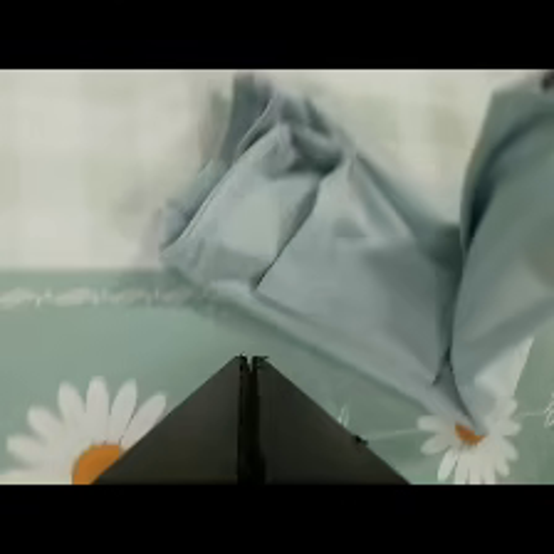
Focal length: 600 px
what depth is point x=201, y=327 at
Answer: 15.7 inches
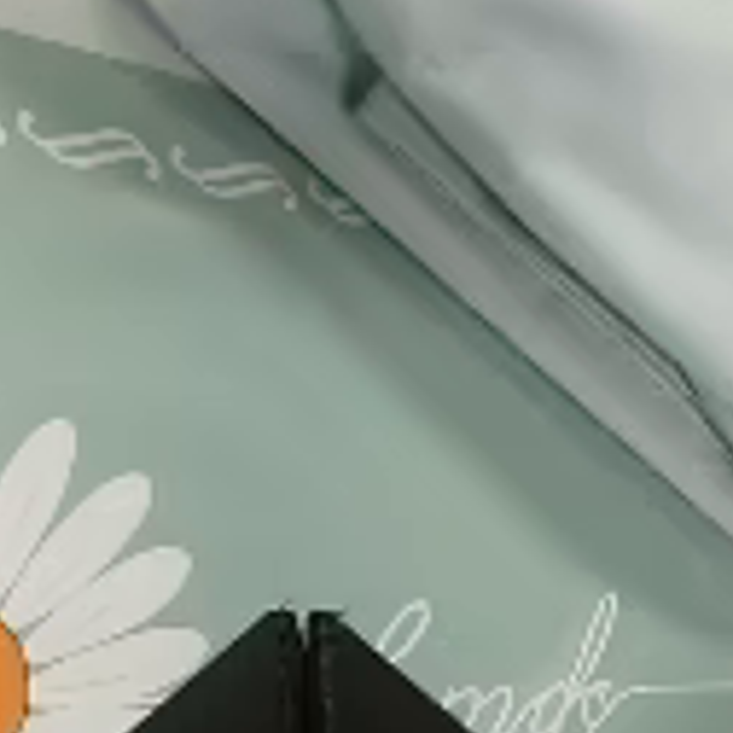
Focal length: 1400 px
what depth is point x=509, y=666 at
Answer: 13.9 inches
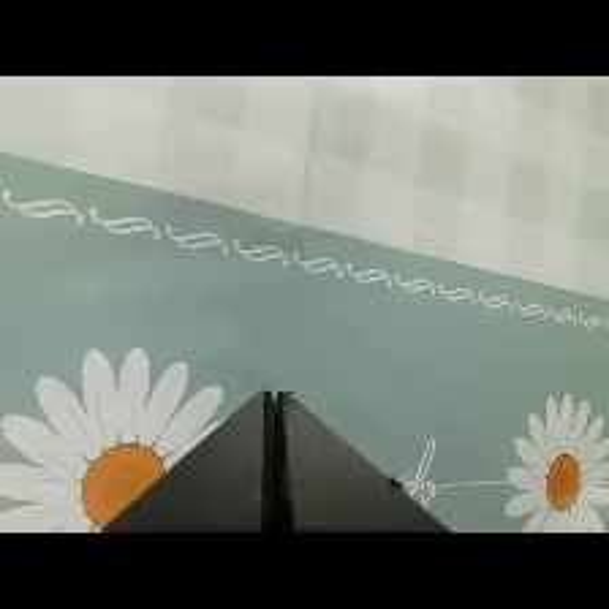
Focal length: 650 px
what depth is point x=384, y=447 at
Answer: 14.2 inches
